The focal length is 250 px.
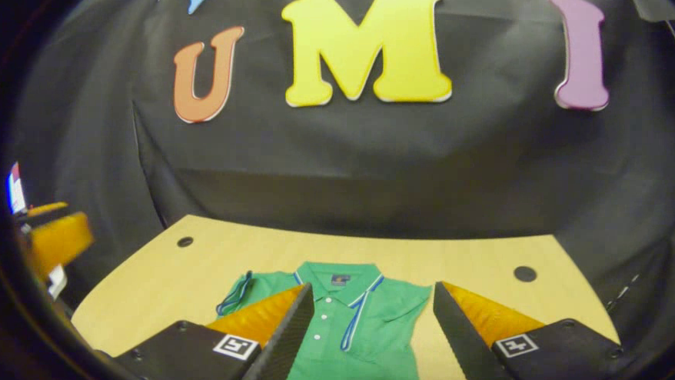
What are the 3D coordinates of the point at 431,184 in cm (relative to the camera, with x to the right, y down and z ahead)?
(19.1, -1.2, 47.6)

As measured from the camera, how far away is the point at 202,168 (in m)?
0.67

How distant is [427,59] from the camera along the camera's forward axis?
378 millimetres

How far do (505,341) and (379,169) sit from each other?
45.2 cm

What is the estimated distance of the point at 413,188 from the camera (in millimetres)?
494

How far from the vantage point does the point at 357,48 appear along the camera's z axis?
41.7 centimetres

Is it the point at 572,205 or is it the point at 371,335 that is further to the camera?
the point at 572,205

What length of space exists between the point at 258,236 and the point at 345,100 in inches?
17.40

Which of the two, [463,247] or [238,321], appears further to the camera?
[463,247]

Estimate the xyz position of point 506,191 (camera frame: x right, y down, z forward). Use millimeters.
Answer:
(354, 8, 432)

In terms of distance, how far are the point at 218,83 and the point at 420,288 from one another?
2.412 feet

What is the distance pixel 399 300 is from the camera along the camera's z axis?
1.228 ft

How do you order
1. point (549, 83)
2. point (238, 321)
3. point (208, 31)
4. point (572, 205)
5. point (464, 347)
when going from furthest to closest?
point (208, 31)
point (572, 205)
point (549, 83)
point (238, 321)
point (464, 347)

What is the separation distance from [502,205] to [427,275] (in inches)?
9.45

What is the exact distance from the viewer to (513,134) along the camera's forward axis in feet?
1.22

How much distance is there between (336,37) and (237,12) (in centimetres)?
36.1

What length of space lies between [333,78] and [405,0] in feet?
0.82

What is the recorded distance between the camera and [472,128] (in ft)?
1.30

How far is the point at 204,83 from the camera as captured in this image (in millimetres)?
580

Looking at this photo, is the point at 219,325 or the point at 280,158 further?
the point at 280,158

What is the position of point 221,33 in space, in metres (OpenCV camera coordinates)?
(-0.364, -0.500, 0.515)

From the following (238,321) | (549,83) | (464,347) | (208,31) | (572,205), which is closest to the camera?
(464,347)

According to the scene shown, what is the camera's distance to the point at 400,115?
0.44 meters
